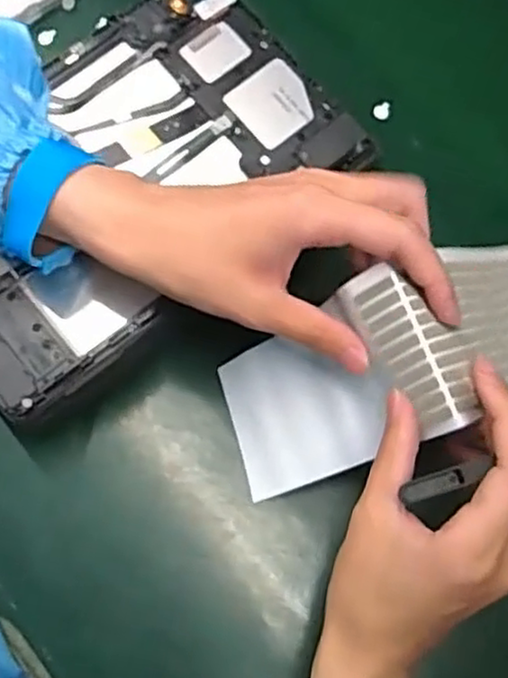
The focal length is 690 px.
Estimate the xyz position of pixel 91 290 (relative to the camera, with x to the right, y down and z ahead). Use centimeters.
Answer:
(-8.6, -2.3, 37.7)

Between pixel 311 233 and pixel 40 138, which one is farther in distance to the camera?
pixel 40 138

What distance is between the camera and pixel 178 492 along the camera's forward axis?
1.290ft

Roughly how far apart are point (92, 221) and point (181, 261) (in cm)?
4.6

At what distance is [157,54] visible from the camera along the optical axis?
41.4 cm

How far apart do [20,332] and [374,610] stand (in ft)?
0.730

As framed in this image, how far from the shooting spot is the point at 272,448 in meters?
0.377

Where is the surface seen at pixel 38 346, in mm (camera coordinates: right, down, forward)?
(-110, 6, 357)

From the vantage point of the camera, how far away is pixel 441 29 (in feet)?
1.639

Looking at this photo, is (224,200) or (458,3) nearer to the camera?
(224,200)

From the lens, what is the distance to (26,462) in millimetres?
389

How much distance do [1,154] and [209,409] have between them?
0.559 ft

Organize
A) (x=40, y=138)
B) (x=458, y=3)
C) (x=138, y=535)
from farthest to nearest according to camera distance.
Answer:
(x=458, y=3)
(x=138, y=535)
(x=40, y=138)

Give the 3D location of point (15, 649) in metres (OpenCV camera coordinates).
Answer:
(-0.125, 0.163, 0.341)

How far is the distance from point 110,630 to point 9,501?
0.092 meters

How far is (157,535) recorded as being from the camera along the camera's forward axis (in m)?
0.383

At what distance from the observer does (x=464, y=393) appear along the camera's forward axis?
308mm

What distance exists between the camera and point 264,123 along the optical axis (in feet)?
1.309

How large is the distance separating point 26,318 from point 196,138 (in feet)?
0.438

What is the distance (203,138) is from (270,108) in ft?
0.135

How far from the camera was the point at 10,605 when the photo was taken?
35.0 cm

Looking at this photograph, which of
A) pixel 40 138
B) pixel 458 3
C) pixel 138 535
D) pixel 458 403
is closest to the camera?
pixel 458 403

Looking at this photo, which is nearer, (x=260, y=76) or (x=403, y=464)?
(x=403, y=464)
